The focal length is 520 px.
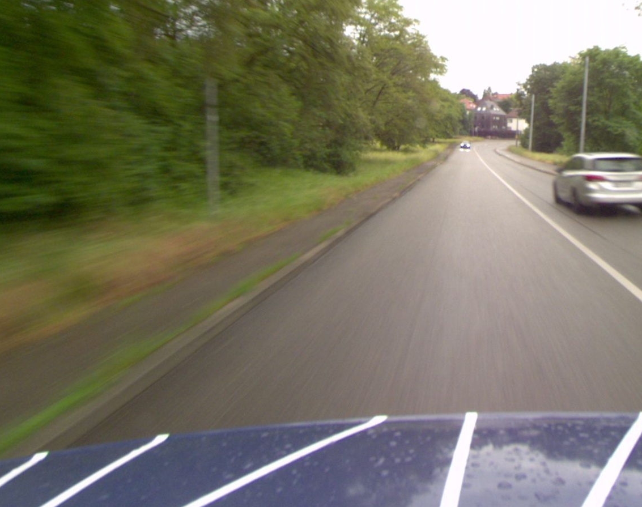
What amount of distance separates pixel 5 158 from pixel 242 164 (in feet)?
21.8

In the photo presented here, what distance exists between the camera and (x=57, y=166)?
308 inches

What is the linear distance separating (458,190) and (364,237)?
10271mm

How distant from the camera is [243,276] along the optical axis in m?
7.12

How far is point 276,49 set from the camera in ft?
41.3

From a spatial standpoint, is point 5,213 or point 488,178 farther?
point 488,178

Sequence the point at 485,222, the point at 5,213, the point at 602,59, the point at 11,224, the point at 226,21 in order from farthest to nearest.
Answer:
the point at 602,59 > the point at 485,222 > the point at 11,224 > the point at 5,213 > the point at 226,21

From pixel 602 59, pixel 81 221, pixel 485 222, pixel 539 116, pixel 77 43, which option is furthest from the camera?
pixel 539 116

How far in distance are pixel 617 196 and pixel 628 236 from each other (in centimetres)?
91

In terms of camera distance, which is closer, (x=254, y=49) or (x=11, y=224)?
(x=11, y=224)

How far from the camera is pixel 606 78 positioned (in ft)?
118

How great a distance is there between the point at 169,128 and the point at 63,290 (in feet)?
25.3

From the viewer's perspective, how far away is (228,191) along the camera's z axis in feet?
44.6

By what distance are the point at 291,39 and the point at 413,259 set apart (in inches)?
293

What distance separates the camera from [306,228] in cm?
1034

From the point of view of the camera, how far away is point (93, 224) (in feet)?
31.5

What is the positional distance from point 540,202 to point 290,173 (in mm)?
8718

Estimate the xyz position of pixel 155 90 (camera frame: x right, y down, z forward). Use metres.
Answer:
(-3.17, -3.33, 11.41)

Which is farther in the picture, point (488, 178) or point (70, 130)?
point (488, 178)

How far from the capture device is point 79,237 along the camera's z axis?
9.11 metres

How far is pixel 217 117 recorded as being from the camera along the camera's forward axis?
1655 cm

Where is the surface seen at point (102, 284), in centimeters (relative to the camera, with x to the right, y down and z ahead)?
(-173, 21, 526)

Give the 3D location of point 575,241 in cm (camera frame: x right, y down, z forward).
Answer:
(452, -10, 852)
